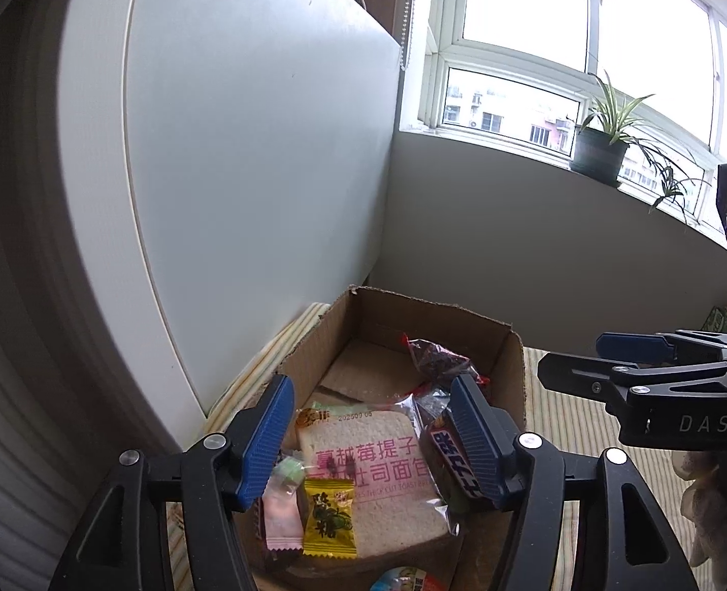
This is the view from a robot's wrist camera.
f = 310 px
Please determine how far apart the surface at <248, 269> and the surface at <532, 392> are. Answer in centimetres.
29.6 centimetres
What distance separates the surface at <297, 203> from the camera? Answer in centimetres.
30.8 centimetres
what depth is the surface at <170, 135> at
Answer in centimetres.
13.0 centimetres
